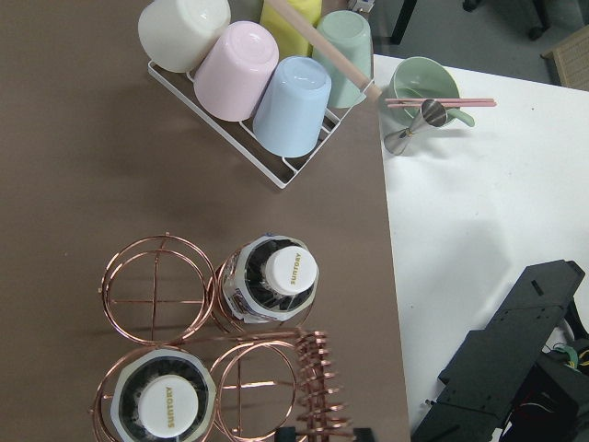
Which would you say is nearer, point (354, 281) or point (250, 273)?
point (250, 273)

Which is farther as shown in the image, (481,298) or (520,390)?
(481,298)

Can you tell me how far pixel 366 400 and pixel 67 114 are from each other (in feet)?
1.560

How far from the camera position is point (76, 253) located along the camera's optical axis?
449 millimetres

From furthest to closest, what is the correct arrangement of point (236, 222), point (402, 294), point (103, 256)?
point (402, 294) > point (236, 222) > point (103, 256)

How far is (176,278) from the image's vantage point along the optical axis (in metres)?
0.474

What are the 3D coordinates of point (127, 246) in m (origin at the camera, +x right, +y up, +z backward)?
(-0.182, -0.025, -0.466)

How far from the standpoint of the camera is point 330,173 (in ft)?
1.866

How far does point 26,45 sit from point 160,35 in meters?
0.196

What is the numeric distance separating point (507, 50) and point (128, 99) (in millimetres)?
1784

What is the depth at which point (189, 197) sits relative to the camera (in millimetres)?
502

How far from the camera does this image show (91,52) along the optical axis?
510 millimetres

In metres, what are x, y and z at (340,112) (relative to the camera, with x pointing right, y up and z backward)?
(0.064, 0.153, -0.591)

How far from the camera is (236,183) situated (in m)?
0.525

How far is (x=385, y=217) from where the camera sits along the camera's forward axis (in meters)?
0.577

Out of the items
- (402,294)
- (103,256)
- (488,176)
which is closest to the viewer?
(103,256)

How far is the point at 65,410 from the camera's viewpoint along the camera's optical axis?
0.411m

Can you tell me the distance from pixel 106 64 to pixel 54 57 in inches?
2.18

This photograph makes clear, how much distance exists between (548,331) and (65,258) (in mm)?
590

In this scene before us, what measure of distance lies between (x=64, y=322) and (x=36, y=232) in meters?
0.098

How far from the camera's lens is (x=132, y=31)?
532 mm

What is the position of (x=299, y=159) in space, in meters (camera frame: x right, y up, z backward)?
(0.006, 0.082, -0.552)

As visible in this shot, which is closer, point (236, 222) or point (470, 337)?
point (236, 222)
